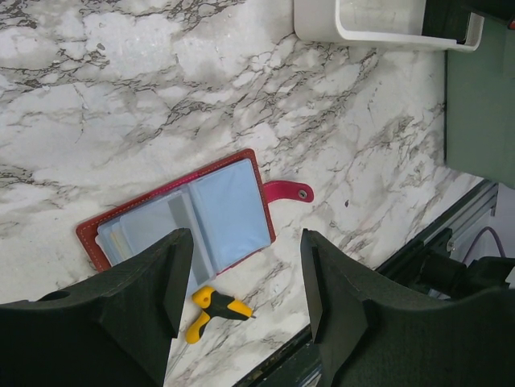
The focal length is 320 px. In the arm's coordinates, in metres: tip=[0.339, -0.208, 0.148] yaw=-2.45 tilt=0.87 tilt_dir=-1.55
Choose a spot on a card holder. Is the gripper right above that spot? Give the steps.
Card holder: at (220, 201)
Going straight down, the gripper lands at: (154, 190)
Error right in the picture ≈ 0.055 m
Error up in the picture ≈ -0.016 m
Picture right, in the arm's axes = (cos(yaw), sin(yaw)) = (cos(-2.45), sin(-2.45)) = (-0.770, -0.638)
Picture up, in the arm's axes = (-sin(yaw), cos(yaw)) = (0.638, -0.770)
Move = error right · picture right + error up · picture up = 0.055 · (-0.770, -0.638) + (-0.016) · (0.638, -0.770) = (-0.053, -0.023) m
Goal = tip + move = (0.339, -0.208) + (-0.053, -0.023) = (0.286, -0.231) m
Distance to move = √((-0.053)² + (-0.023)²) = 0.058 m
Lined up (within 0.02 m)? 0.058 ≥ 0.02, so no
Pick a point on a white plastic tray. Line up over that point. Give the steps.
White plastic tray: at (376, 23)
Going straight down, the gripper lands at: (154, 190)
Error right in the picture ≈ 0.262 m
Error up in the picture ≈ 0.162 m
Picture right, in the arm's axes = (cos(yaw), sin(yaw)) = (cos(-2.45), sin(-2.45)) = (-0.770, -0.638)
Picture up, in the arm's axes = (-sin(yaw), cos(yaw)) = (0.638, -0.770)
Move = error right · picture right + error up · picture up = 0.262 · (-0.770, -0.638) + 0.162 · (0.638, -0.770) = (-0.098, -0.292) m
Goal = tip + move = (0.339, -0.208) + (-0.098, -0.292) = (0.241, -0.500) m
Distance to move = √((-0.098)² + (-0.292)²) = 0.308 m
Lined up before moving (within 0.02 m)? 0.308 ≥ 0.02, so no
